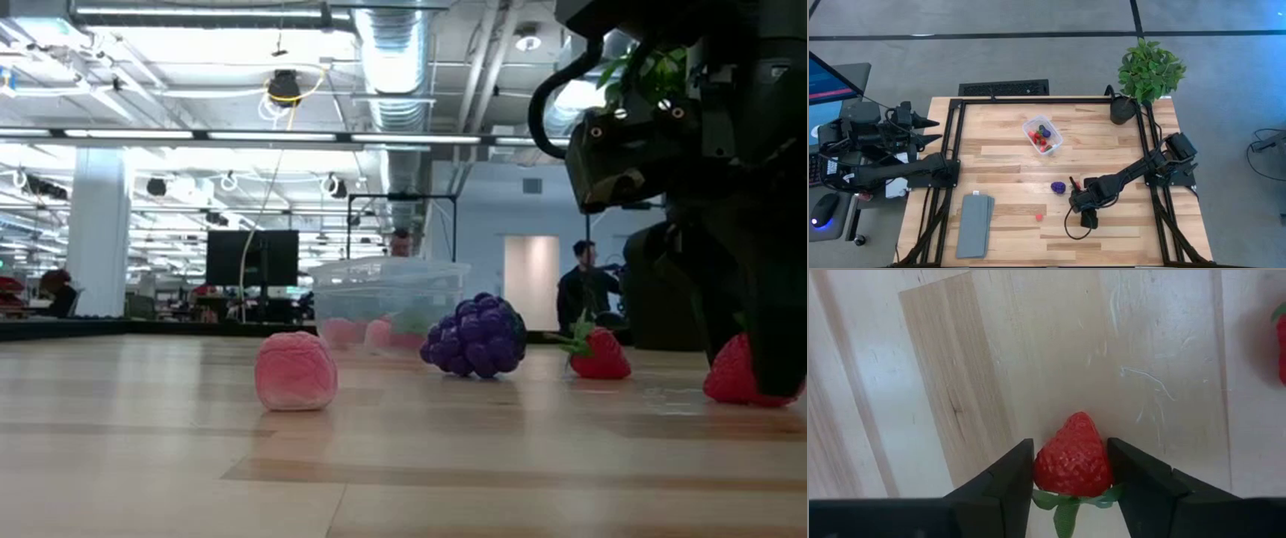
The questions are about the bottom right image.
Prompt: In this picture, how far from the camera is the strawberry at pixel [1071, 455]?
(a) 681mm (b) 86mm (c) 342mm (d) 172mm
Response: b

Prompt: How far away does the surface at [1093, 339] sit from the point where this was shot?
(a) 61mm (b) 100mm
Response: b

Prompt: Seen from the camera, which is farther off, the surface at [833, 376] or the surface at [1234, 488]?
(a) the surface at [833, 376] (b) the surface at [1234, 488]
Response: a

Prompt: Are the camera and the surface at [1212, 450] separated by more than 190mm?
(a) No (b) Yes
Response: a

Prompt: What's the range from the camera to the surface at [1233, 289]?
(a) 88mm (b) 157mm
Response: a

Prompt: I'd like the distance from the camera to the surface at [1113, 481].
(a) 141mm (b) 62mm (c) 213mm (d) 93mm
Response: d

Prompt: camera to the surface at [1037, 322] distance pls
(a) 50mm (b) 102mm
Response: b

